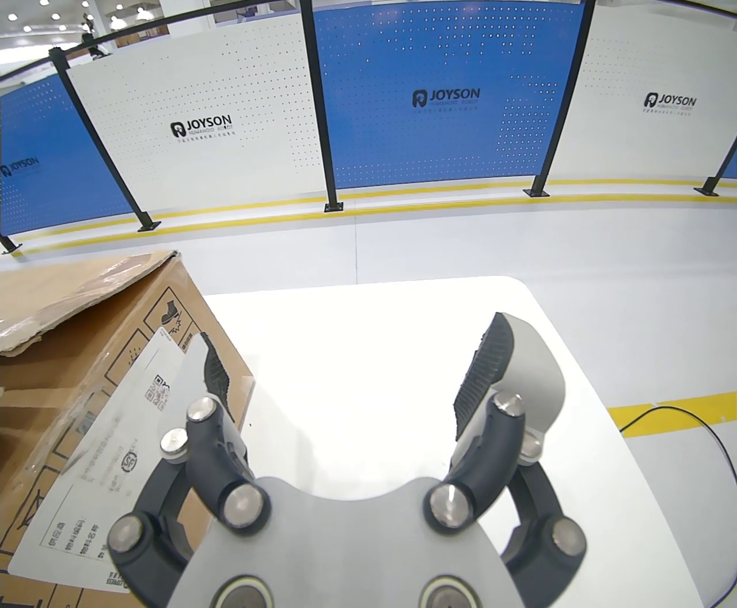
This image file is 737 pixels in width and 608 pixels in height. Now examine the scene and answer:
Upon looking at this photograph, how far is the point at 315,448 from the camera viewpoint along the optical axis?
0.26m

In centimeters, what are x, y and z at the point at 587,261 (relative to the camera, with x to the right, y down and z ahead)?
(115.9, -25.7, 138.6)

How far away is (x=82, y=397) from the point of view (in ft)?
0.43

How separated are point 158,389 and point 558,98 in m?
2.33

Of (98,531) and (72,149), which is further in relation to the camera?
(72,149)

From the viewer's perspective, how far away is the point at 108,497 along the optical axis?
14.2 centimetres

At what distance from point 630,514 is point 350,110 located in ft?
6.54

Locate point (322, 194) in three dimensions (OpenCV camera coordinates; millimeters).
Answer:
(-283, -822, 1983)

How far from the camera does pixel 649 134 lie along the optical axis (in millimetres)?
1649

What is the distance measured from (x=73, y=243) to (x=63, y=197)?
338 mm

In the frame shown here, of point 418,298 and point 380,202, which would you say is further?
point 380,202

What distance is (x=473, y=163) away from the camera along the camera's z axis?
6.030ft

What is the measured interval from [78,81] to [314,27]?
1.43 metres

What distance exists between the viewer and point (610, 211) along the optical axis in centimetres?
172.3

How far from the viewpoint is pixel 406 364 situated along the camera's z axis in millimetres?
308

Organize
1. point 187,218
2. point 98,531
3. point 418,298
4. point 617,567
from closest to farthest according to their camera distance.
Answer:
1. point 98,531
2. point 617,567
3. point 418,298
4. point 187,218

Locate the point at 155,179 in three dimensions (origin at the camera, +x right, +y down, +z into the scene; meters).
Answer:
(-1.436, -0.914, 1.864)

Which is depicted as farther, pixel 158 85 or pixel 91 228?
pixel 91 228

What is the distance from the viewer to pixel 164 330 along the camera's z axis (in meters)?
0.19

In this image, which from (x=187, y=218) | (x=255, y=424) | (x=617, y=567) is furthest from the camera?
(x=187, y=218)

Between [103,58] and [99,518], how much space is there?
93.44 inches

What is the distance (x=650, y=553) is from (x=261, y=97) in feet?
7.02

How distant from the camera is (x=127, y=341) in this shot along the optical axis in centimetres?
15.9
